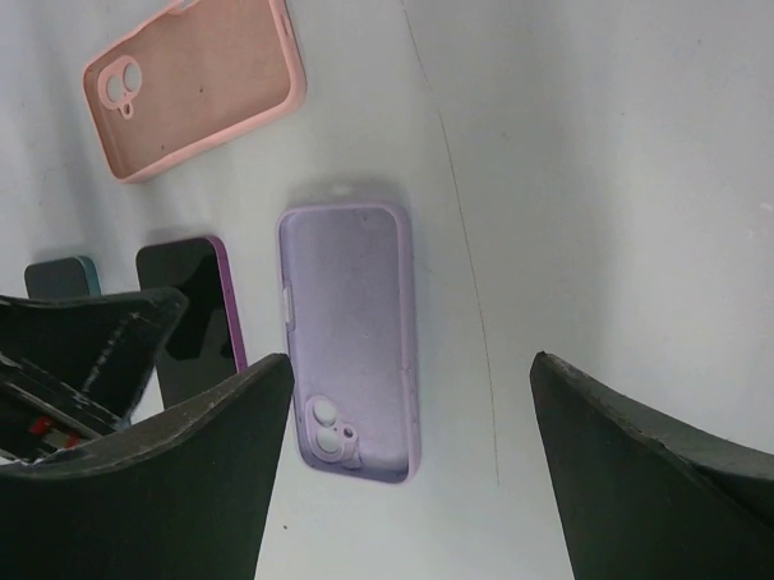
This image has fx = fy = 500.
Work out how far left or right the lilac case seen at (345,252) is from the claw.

About 3.5 cm to the left, I think.

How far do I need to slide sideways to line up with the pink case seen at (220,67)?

Roughly 10.6 cm to the left.

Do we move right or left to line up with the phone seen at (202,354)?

Left, I think.

